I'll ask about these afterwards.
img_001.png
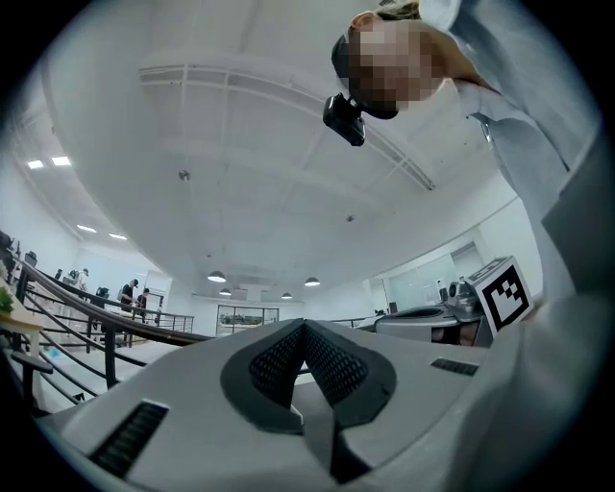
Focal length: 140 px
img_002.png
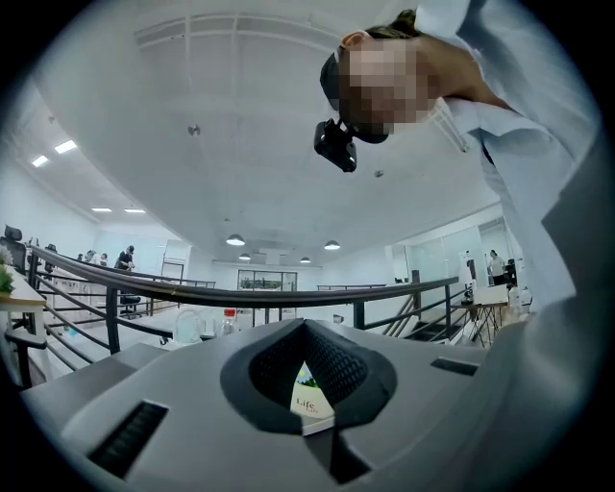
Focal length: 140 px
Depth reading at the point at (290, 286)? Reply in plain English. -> The camera is separated from the point at (290, 286) by 7.15 m.
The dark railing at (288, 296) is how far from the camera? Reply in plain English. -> The distance between the lens and the dark railing at (288, 296) is 0.68 m.
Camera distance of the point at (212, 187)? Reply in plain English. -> The depth of the point at (212, 187) is 3.51 m.
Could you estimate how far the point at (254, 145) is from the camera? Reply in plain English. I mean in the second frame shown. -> From the lens, the point at (254, 145) is about 2.49 m away.
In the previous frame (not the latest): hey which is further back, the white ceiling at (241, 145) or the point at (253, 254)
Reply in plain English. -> Seen from the camera, of the white ceiling at (241, 145) and the point at (253, 254) the further one is the point at (253, 254).
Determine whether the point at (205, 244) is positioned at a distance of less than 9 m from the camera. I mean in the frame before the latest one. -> yep
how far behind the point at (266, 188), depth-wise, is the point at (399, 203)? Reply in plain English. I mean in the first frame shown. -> Measured from the camera, the point at (399, 203) sits behind the point at (266, 188) by 0.56 m.
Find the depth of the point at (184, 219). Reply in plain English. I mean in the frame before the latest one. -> Measured from the camera, the point at (184, 219) is 3.34 m away.
